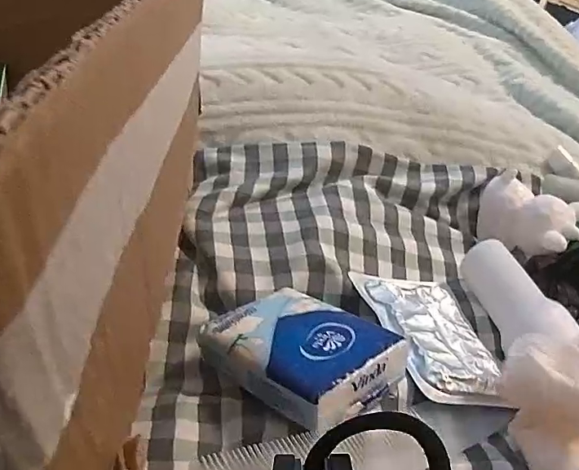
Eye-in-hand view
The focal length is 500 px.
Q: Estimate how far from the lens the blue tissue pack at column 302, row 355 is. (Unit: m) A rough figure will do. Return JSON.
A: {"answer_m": 0.18}
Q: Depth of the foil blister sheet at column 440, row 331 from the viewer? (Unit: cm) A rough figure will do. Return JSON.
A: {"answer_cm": 24}
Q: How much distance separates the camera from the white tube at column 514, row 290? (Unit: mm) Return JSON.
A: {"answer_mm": 249}
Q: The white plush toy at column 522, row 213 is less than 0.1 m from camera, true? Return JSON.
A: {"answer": false}
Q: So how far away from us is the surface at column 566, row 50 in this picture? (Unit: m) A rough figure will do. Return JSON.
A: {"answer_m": 0.57}
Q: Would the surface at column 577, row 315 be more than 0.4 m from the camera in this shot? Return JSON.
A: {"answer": false}
